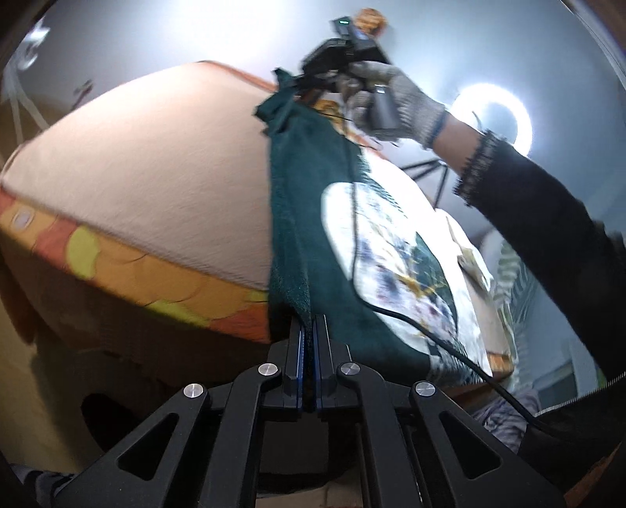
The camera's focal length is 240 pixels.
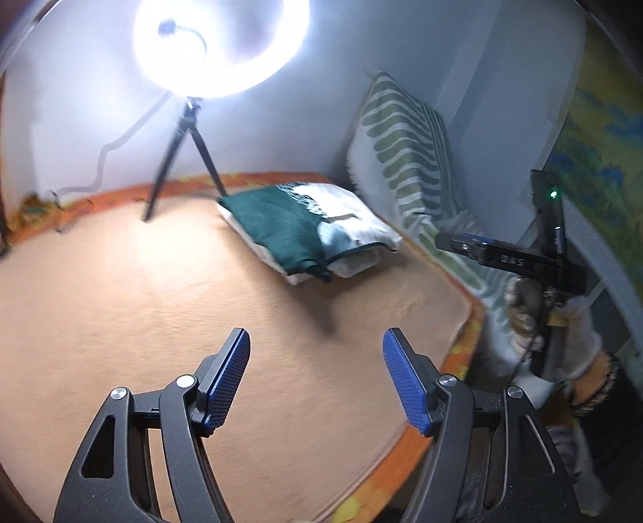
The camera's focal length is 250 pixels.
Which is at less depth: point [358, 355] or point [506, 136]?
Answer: Point [358, 355].
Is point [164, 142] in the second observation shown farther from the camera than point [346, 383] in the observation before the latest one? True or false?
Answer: True.
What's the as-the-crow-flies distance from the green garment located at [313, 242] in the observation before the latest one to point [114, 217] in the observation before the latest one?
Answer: 160 millimetres.
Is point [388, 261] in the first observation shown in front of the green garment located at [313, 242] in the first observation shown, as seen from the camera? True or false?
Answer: False.
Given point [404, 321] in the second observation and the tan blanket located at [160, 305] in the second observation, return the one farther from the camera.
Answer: Point [404, 321] in the second observation.
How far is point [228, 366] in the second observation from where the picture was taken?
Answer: 85 millimetres.
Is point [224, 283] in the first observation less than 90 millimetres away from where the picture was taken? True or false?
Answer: False.
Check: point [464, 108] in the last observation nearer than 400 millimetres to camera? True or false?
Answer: False.
